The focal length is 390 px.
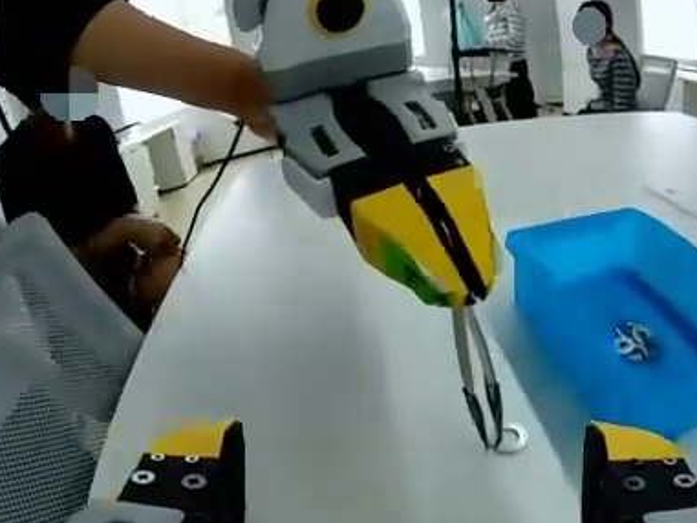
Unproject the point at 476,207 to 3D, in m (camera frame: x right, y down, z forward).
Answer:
(0.044, -0.019, 0.128)

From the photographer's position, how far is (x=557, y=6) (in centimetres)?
320.7

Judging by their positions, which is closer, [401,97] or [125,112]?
[401,97]

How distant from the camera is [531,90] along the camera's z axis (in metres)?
2.164

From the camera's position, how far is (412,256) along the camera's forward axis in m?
0.117

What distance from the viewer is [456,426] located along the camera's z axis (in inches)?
7.21

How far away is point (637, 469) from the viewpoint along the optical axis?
0.084 metres

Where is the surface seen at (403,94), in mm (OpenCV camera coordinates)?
(24, -81, 174)

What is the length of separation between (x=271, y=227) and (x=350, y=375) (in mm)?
280

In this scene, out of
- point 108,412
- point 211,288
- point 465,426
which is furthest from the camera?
point 211,288

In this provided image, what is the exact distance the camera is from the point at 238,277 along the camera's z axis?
0.378m

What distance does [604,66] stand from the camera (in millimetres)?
1521

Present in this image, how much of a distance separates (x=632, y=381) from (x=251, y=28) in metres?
0.243

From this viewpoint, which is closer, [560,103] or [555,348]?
[555,348]

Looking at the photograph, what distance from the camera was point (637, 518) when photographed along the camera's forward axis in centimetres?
6.4

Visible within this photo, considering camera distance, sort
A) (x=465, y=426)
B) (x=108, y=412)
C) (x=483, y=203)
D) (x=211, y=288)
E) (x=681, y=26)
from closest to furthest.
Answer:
(x=483, y=203), (x=465, y=426), (x=108, y=412), (x=211, y=288), (x=681, y=26)

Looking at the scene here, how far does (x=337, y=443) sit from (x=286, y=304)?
148 millimetres

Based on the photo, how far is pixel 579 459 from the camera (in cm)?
14.3

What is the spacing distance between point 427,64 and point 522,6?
4.497 ft

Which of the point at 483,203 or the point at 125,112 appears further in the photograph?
the point at 125,112

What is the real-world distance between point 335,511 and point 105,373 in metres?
0.230

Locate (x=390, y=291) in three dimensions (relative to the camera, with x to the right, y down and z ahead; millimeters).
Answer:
(33, 24, 304)

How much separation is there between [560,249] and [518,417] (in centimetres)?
12.8
